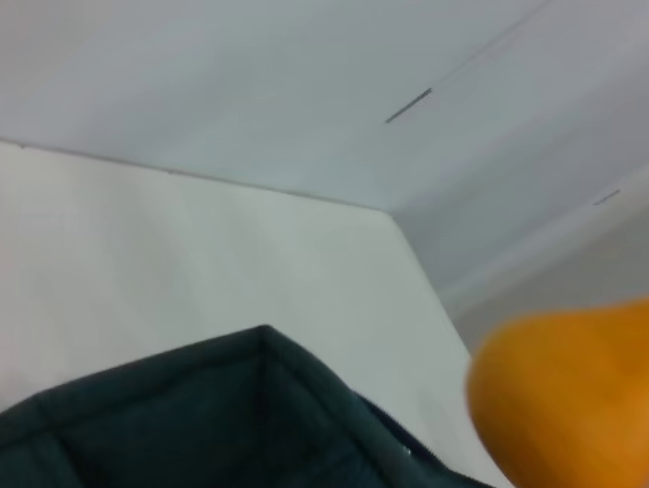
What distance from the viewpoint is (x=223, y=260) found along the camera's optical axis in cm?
60.9

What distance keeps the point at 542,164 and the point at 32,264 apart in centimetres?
70.0

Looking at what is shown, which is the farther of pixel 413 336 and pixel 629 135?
pixel 629 135

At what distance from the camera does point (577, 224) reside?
4.740 feet

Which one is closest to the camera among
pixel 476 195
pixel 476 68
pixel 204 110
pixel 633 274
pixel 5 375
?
pixel 5 375

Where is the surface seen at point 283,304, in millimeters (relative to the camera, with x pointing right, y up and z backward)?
(-30, -44, -647)

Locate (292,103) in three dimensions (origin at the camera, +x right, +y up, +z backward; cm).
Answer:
(-2.2, 9.5, -60.3)

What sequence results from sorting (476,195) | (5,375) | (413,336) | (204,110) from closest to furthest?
(5,375) → (204,110) → (413,336) → (476,195)

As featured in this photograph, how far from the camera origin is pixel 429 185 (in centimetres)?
90.7

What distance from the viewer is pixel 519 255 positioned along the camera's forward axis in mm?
1455

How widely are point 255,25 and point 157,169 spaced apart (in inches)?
5.71

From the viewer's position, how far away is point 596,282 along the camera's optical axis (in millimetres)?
1637

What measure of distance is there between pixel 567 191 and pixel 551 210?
65mm

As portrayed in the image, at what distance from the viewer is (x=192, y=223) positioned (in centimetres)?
60.3

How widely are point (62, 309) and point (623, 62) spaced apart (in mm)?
583

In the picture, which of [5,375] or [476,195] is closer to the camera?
[5,375]

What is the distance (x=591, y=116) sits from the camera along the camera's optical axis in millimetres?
938

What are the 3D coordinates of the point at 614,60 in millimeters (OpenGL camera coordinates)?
(255, 161, -812)

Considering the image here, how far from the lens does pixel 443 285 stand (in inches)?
54.90

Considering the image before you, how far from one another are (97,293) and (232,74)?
0.153m

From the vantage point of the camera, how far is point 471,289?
5.036ft

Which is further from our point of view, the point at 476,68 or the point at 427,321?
the point at 427,321

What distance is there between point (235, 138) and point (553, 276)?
46.19 inches
